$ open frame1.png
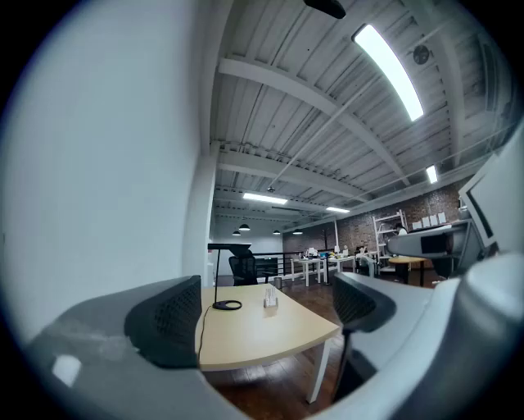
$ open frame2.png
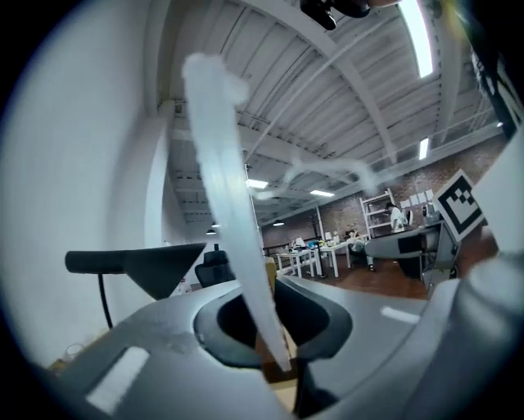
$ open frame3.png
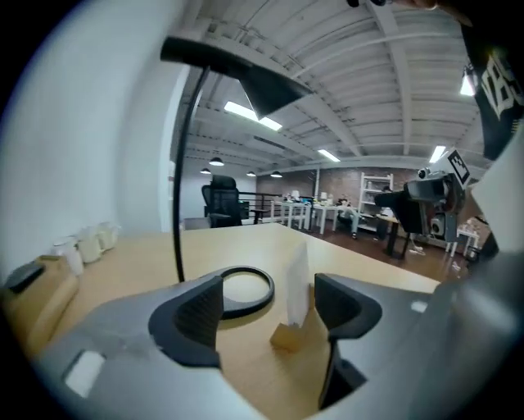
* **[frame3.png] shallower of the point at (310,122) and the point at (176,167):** The point at (176,167)
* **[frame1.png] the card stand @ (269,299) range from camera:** 78 centimeters
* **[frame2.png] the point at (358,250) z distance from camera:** 273 centimeters
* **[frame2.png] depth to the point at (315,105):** 140 centimeters
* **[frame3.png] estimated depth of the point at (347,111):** 192 centimeters
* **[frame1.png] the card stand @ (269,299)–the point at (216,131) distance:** 237 centimeters
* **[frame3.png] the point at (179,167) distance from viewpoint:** 13 centimeters
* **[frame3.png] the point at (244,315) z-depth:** 18 centimeters
